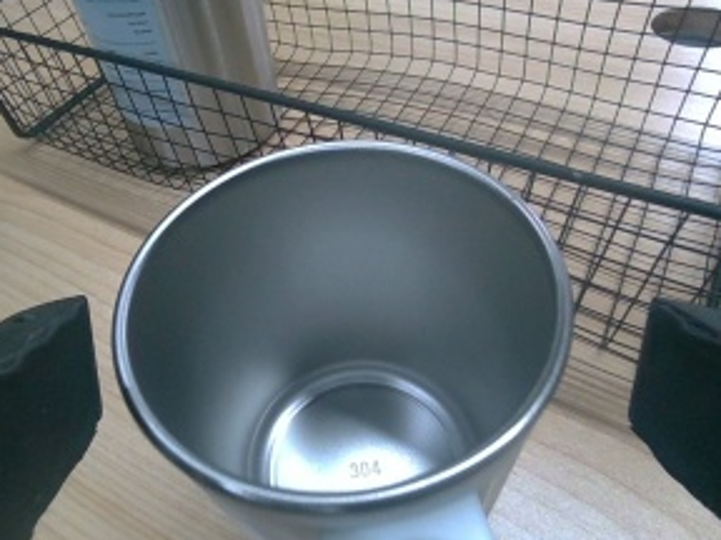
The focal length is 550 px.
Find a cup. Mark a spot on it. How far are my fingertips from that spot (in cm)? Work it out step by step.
Where the fingertips would meet: at (357, 313), depth ≈ 11.2 cm
Cup: at (344, 326), depth ≈ 16.0 cm
Forward = object depth − fingertip depth = 16.0 − 11.2 = 4.8 cm
Right of the fingertips ≈ 0.0 cm
Down from the fingertips ≈ 0.6 cm
Straight-line distance = √(forward² + right² + down²) = √(4.8² + 0.0² + 0.6²) = 4.8 cm
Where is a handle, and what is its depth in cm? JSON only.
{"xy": [434, 538], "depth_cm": 8.3}
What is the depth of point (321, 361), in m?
0.164
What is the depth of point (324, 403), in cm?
16.2
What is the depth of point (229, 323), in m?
0.143
